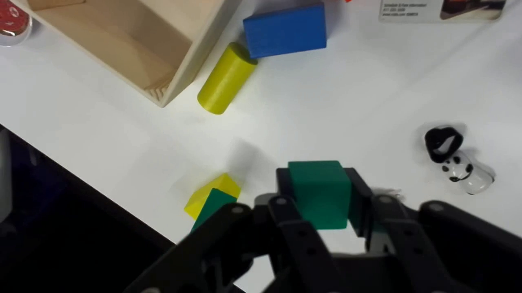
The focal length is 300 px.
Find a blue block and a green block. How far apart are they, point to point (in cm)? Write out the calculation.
Blue block: at (283, 31), depth ~ 22.3 cm
Green block: at (321, 182), depth ~ 14.3 cm
Gap in the image plane ~ 10.4 cm
Depth gap = 22.3 - 14.3 = 8.0 cm
Total distance = sqrt(gap in the image plane**2 + depth gap**2) = sqrt(10.4**2 + 8.0**2) = 13.1 cm
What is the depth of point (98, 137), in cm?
34.9
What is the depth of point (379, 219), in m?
0.111
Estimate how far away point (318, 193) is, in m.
0.144
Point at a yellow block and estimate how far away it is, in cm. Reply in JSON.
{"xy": [222, 183], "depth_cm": 32.8}
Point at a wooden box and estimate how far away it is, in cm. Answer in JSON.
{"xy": [151, 38], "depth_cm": 26.9}
